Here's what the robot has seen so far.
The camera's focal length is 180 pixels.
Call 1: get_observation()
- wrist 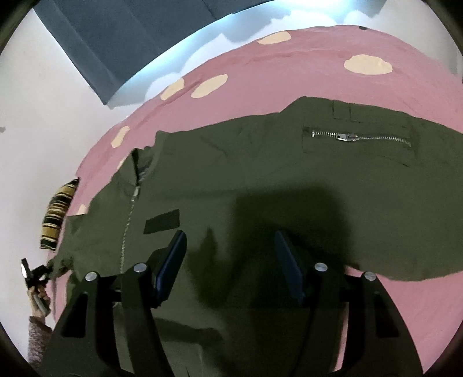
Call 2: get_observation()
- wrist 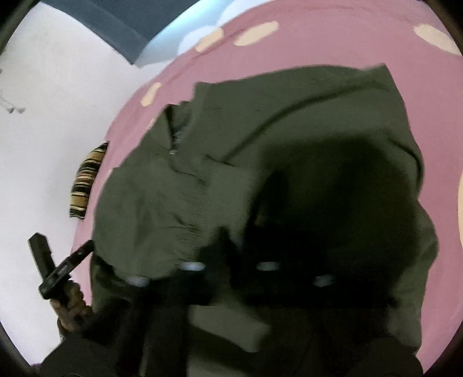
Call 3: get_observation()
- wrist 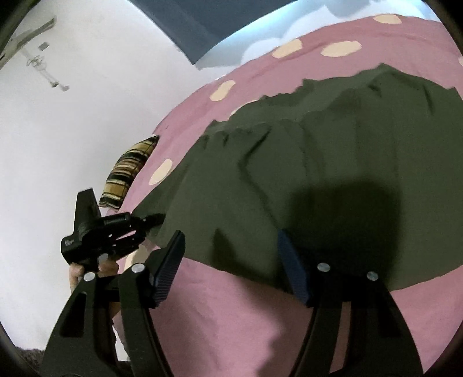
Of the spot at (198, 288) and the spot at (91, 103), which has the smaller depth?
the spot at (198, 288)
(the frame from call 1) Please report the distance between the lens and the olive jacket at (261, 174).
18.2 cm
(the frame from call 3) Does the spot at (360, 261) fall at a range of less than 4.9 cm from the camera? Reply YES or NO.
NO
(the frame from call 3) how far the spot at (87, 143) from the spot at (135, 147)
48.5 cm
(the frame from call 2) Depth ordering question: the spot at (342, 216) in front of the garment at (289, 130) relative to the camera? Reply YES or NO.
YES
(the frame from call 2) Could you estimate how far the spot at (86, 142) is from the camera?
95.1 cm
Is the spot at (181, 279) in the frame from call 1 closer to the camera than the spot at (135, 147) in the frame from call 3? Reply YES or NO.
YES
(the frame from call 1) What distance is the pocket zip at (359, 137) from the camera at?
14.2 cm
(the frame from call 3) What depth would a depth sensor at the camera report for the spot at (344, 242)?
10.5 cm
